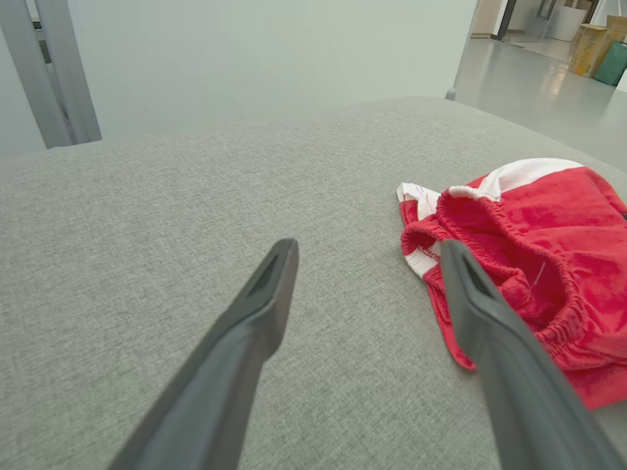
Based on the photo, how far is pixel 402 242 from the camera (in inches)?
8.62

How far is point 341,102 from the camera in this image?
0.837 m

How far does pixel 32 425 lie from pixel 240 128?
0.997 ft

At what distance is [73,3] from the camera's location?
488 mm

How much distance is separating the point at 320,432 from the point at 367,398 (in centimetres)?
2.5

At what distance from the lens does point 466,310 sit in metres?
0.080

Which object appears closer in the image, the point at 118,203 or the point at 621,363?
the point at 621,363

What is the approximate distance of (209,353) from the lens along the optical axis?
70mm

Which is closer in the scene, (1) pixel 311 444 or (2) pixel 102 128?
(1) pixel 311 444

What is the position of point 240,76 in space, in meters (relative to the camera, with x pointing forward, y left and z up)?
(0.666, 0.133, 0.290)

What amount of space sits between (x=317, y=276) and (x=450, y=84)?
1.062m

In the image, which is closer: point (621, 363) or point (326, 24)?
point (621, 363)

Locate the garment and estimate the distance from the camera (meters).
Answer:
(569, 294), 0.167 meters

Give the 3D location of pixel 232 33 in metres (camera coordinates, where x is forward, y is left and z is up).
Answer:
(0.621, 0.138, 0.345)

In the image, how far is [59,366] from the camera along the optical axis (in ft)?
0.508

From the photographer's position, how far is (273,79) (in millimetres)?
710

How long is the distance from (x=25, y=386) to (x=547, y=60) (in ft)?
13.581

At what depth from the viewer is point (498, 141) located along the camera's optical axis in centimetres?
41.3
